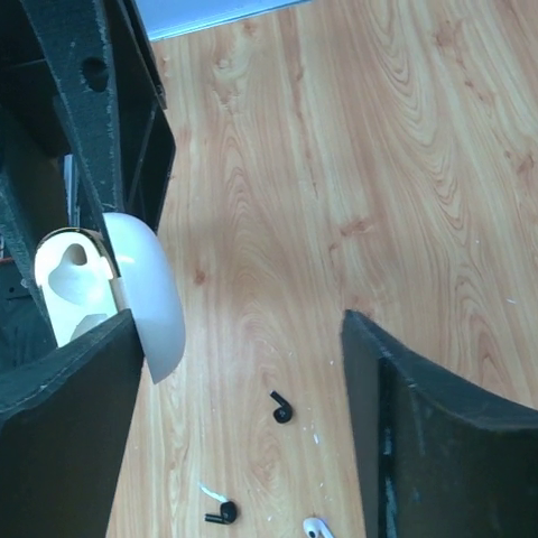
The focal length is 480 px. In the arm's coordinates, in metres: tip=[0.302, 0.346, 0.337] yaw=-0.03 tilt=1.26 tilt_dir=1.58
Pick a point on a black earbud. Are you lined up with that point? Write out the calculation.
Black earbud: at (284, 414)
Where the gripper would land if lowered vertically: (305, 411)
Gap right in the image ≈ -0.019 m
Gap up in the image ≈ -0.002 m
Image right, in the arm's axes = (cos(yaw), sin(yaw)) = (cos(-0.03), sin(-0.03)) = (1.000, -0.030)
Image up, in the arm's axes = (-sin(yaw), cos(yaw)) = (0.030, 1.000)
Move = gap right × image right + gap up × image up = -0.019 × (1.000, -0.030) + (-0.002) × (0.030, 1.000) = (-0.019, -0.001) m
Target = tip + move = (0.302, 0.346) + (-0.019, -0.001) = (0.283, 0.345) m
Length of the move = √((-0.019)² + (-0.001)²) = 0.019 m
Lined up (within 0.02 m)? 0.019 < 0.02, so yes
